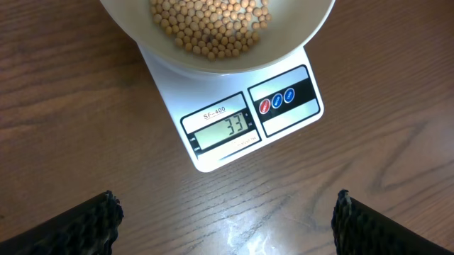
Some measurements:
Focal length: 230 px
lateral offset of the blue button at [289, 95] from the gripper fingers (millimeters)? Probably 63 millimeters right.
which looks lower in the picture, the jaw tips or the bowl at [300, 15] The jaw tips are lower in the picture.
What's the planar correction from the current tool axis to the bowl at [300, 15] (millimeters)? You'd move 57 millimeters right and 73 millimeters up.
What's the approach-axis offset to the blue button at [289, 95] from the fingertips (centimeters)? 16.0 centimeters forward.
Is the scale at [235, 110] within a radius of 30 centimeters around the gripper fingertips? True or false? True
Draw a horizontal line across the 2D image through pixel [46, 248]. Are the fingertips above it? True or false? True.
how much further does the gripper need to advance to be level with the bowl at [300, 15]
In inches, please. Estimated 5.2 inches.
